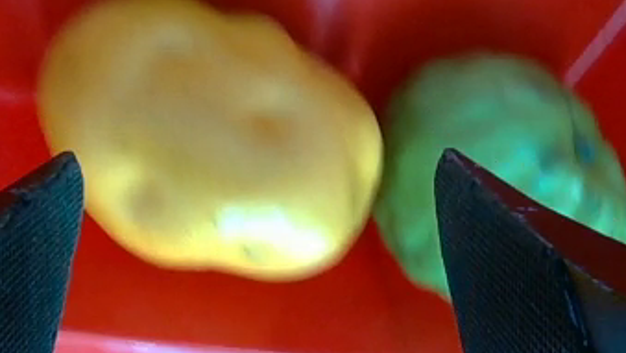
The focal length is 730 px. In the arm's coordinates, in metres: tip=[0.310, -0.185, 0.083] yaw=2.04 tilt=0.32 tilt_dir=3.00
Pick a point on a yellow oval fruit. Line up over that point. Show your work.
Yellow oval fruit: pixel (228, 152)
Where the gripper would land: (234, 86)
Error right in the picture ≈ -0.004 m
Error up in the picture ≈ -0.009 m
Picture right, in the arm's axes = (cos(yaw), sin(yaw)) = (cos(2.04), sin(2.04)) = (-0.452, 0.892)
Picture up, in the arm's axes = (-sin(yaw), cos(yaw)) = (-0.892, -0.452)
Move = error right × picture right + error up × picture up = -0.004 × (-0.452, 0.892) + (-0.009) × (-0.892, -0.452) = (0.010, 0.000) m
Goal = tip + move = (0.310, -0.185) + (0.010, 0.000) = (0.320, -0.185) m
Distance to move = √(0.010² + 0.000²) = 0.010 m
Lined up before moving (within 0.02 m)? 0.010 < 0.02, so yes
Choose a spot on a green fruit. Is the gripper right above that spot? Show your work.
Green fruit: pixel (493, 109)
Where the gripper would land: (234, 86)
Error right in the picture ≈ 0.070 m
Error up in the picture ≈ -0.021 m
Picture right, in the arm's axes = (cos(yaw), sin(yaw)) = (cos(2.04), sin(2.04)) = (-0.452, 0.892)
Picture up, in the arm's axes = (-sin(yaw), cos(yaw)) = (-0.892, -0.452)
Move = error right × picture right + error up × picture up = 0.070 × (-0.452, 0.892) + (-0.021) × (-0.892, -0.452) = (-0.013, 0.072) m
Goal = tip + move = (0.310, -0.185) + (-0.013, 0.072) = (0.297, -0.113) m
Distance to move = √((-0.013)² + 0.072²) = 0.073 m
Lined up (within 0.02 m)? 0.073 ≥ 0.02, so no
